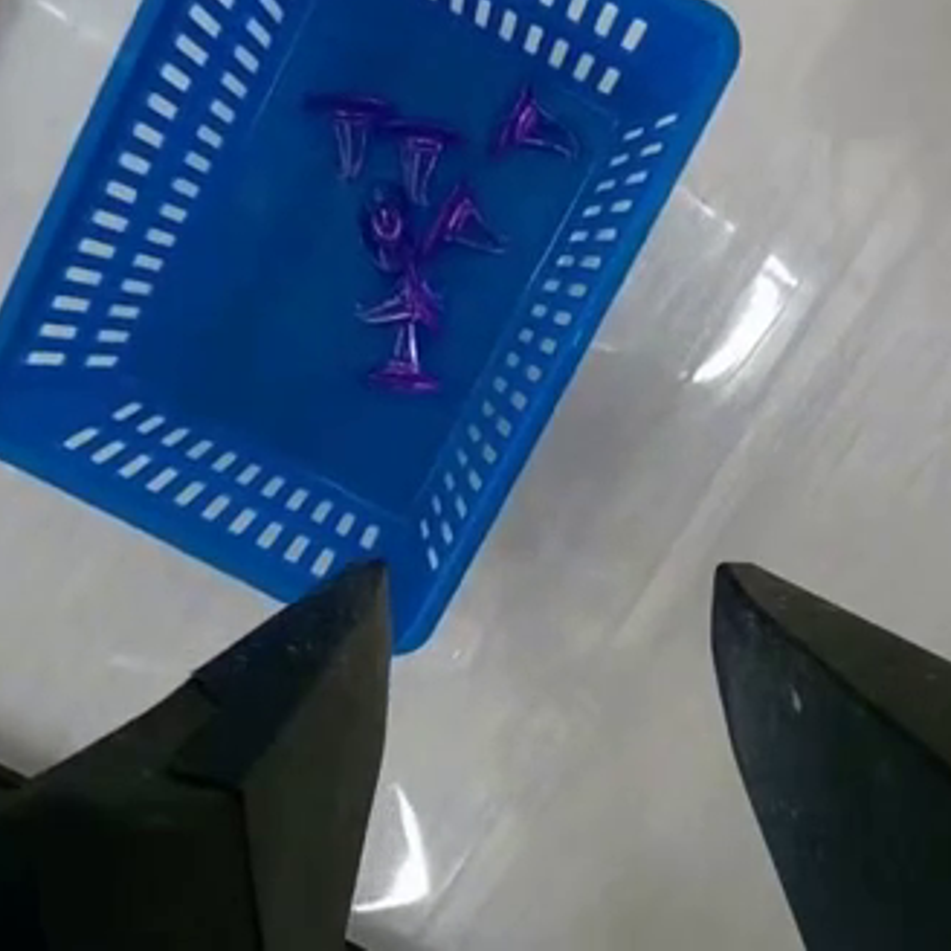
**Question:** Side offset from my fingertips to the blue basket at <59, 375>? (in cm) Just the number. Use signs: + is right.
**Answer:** -10.7

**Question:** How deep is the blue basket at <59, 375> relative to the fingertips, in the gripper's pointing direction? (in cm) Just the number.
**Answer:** 11.5

